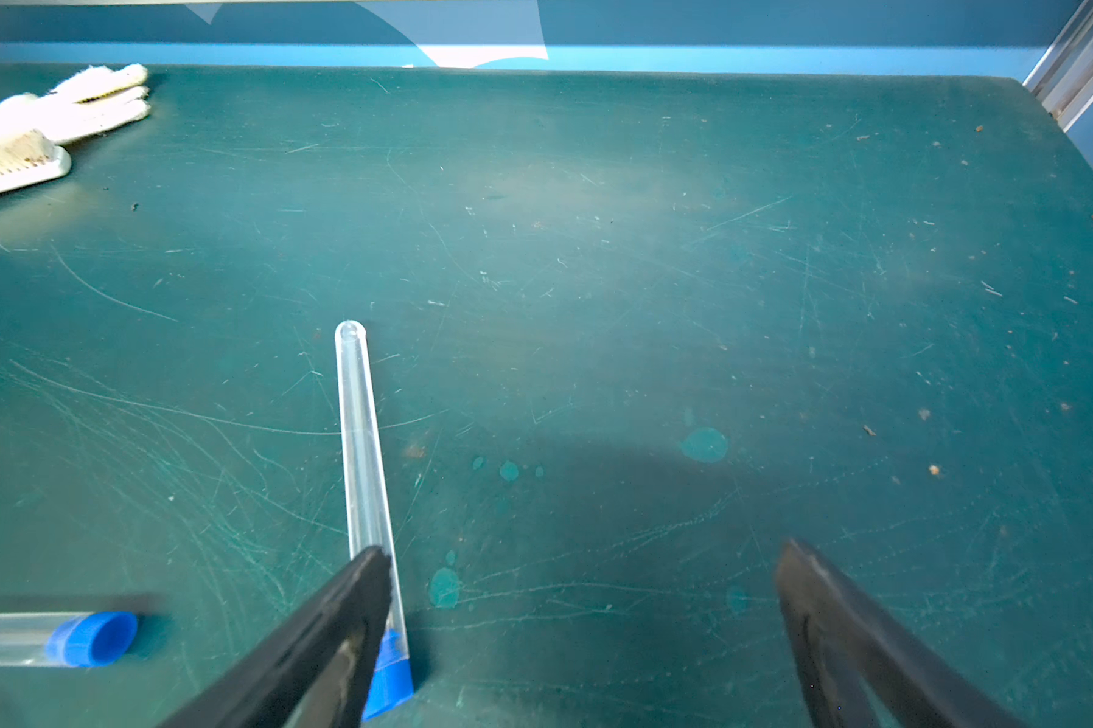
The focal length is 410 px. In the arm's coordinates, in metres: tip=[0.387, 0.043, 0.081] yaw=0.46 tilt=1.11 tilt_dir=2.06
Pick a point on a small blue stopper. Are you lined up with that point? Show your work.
Small blue stopper: pixel (90, 640)
Going straight down, the gripper lands at: (587, 609)
Offset right in the image ~ -0.175 m
Offset up in the image ~ -0.010 m
Image right, in the arm's axes = (cos(yaw), sin(yaw)) = (cos(0.46), sin(0.46)) = (0.896, 0.444)
Image up, in the arm's axes = (-sin(yaw), cos(yaw)) = (-0.444, 0.896)
Move = offset right * image right + offset up * image up = -0.175 * (0.896, 0.444) + (-0.010) * (-0.444, 0.896) = (-0.152, -0.087) m
Goal = tip + move = (0.387, 0.043) + (-0.152, -0.087) = (0.235, -0.044) m
Length of the move = sqrt((-0.152)**2 + (-0.087)**2) = 0.175 m
Lined up (within 0.02 m)? 0.175 >= 0.02, so no
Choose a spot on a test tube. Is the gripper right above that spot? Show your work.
Test tube: pixel (370, 523)
Going straight down, the gripper lands at: (587, 609)
Offset right in the image ~ -0.089 m
Offset up in the image ~ 0.027 m
Image right, in the arm's axes = (cos(yaw), sin(yaw)) = (cos(0.46), sin(0.46)) = (0.896, 0.444)
Image up, in the arm's axes = (-sin(yaw), cos(yaw)) = (-0.444, 0.896)
Move = offset right * image right + offset up * image up = -0.089 * (0.896, 0.444) + 0.027 * (-0.444, 0.896) = (-0.092, -0.015) m
Goal = tip + move = (0.387, 0.043) + (-0.092, -0.015) = (0.295, 0.028) m
Length of the move = sqrt((-0.092)**2 + (-0.015)**2) = 0.093 m
Lined up (within 0.02 m)? 0.093 >= 0.02, so no
